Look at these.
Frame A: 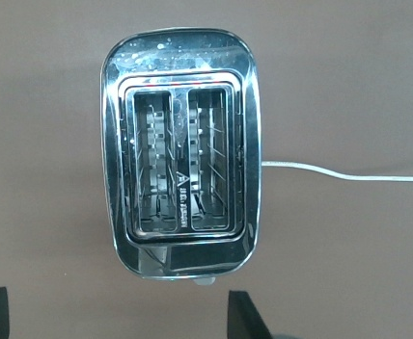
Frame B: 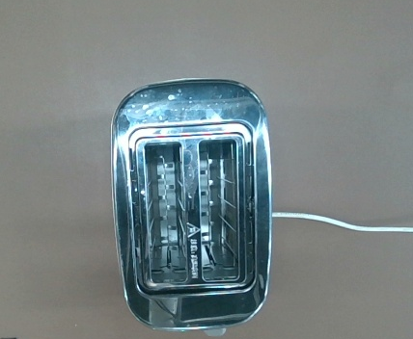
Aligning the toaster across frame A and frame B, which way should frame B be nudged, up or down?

up

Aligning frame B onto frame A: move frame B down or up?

up

